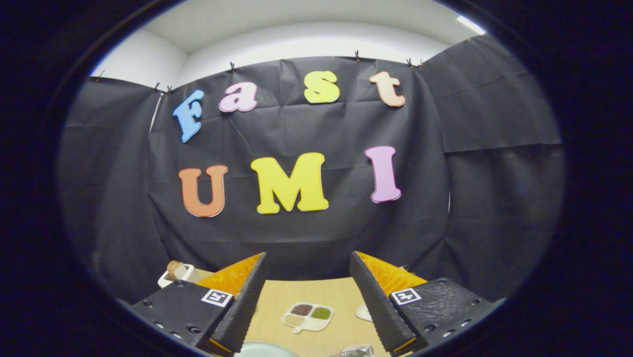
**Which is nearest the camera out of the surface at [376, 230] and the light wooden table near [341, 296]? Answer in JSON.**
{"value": "light wooden table near [341, 296]"}

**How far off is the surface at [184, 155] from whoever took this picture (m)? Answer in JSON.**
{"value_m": 0.759}

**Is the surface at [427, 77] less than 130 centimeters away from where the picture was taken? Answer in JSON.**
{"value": true}

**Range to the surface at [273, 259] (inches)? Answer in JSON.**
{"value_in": 29.4}

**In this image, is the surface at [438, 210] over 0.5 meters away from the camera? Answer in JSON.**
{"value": true}

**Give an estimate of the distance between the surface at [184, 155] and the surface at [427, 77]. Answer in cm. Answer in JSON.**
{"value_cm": 157.4}

